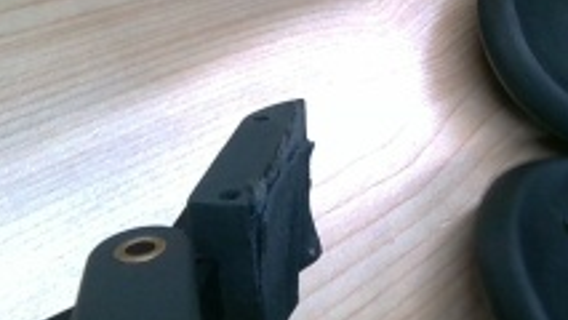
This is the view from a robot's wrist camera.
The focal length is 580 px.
**Question:** What's the depth of the surface at [468, 225] in this frame?
(a) 101 mm
(b) 55 mm
(c) 186 mm
**Answer:** (c)

**Question:** What's the depth of the surface at [484, 308] in this frame?
(a) 270 mm
(b) 177 mm
**Answer:** (b)

**Question:** What's the depth of the surface at [134, 140] in this frame?
(a) 51 mm
(b) 77 mm
(c) 174 mm
(d) 116 mm
**Answer:** (c)

**Question:** What's the depth of the surface at [1, 153] in this frame?
(a) 358 mm
(b) 166 mm
**Answer:** (b)

**Question:** What's the depth of the surface at [249, 236] in this frame?
(a) 75 mm
(b) 51 mm
**Answer:** (a)

**Question:** What's the depth of the surface at [452, 182] in this frame?
(a) 108 mm
(b) 190 mm
**Answer:** (b)

**Question:** How far does the surface at [361, 78] lie from the point of view of this shot?
(a) 339 mm
(b) 114 mm
(c) 197 mm
**Answer:** (c)

